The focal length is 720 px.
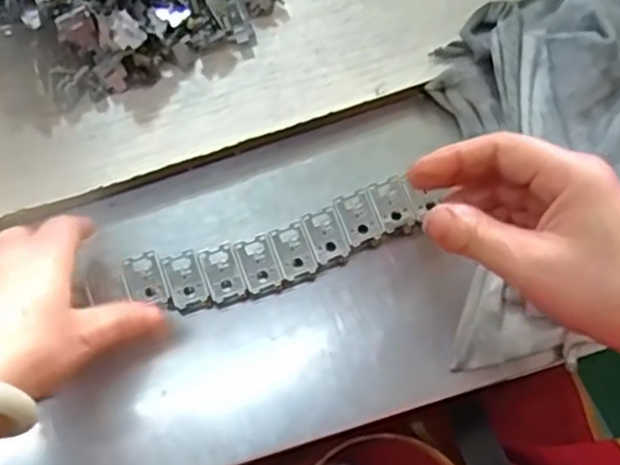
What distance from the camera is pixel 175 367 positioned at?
445mm

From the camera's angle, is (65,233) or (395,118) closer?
(65,233)

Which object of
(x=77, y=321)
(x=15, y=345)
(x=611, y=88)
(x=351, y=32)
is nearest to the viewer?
(x=15, y=345)

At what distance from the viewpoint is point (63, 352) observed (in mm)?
333

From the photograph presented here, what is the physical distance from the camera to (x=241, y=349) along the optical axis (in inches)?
17.93

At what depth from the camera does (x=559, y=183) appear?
1.085 ft

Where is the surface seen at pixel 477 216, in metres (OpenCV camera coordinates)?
(0.080, -0.007, 0.347)

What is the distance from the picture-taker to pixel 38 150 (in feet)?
1.50

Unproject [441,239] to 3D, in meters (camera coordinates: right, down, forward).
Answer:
(0.063, 0.003, 0.350)

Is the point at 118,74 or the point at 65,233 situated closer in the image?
the point at 65,233

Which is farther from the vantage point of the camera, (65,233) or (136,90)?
(136,90)

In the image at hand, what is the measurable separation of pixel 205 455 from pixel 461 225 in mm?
207

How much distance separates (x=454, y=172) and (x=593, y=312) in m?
0.09

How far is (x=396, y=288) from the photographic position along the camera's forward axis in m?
0.46

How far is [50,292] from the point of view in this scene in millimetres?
334

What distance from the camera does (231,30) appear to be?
47.5 centimetres

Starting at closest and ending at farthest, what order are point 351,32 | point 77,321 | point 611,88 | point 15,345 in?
point 15,345, point 77,321, point 611,88, point 351,32

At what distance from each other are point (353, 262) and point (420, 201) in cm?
5.9

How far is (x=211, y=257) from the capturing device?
0.44m

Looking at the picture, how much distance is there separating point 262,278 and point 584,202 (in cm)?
19.2

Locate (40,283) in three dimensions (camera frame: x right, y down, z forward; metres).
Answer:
(-0.127, 0.024, 0.335)

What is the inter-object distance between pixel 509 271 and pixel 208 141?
22.7 centimetres

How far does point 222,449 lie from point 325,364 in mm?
83
